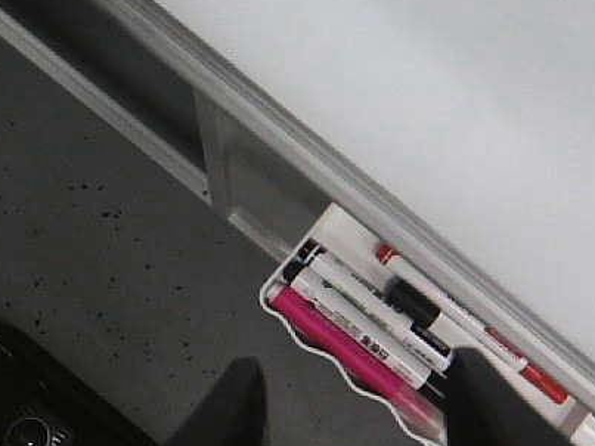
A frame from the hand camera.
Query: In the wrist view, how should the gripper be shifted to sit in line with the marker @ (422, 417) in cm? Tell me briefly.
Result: 4.0 centimeters right and 19.8 centimeters down.
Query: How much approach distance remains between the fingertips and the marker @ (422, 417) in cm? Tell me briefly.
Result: Around 26.4 centimeters forward.
